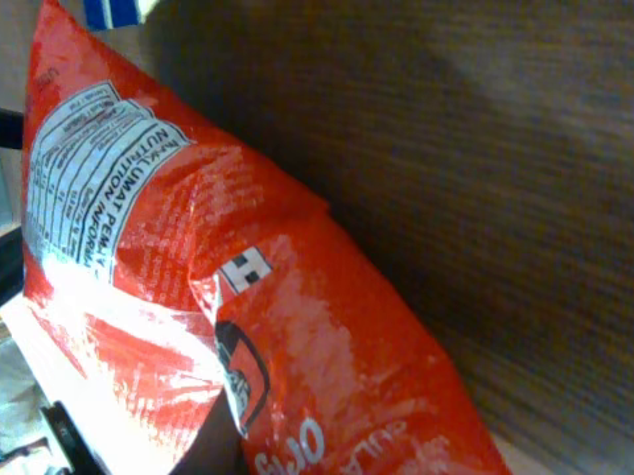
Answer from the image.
* **the spot at <130, 356> depth from viewpoint:** 94 millimeters
* **nearest pick (the spot at <175, 418>, the spot at <7, 210>):** the spot at <175, 418>
* **the spot at <177, 50> camera range:** 122 millimeters
* **the spot at <398, 191> vs the spot at <7, 158> closest:** the spot at <398, 191>
* **range to the spot at <151, 253>:** 79 millimeters
* **estimated 3D distance, the spot at <7, 158> to the spot at <151, 253>:** 342 millimeters
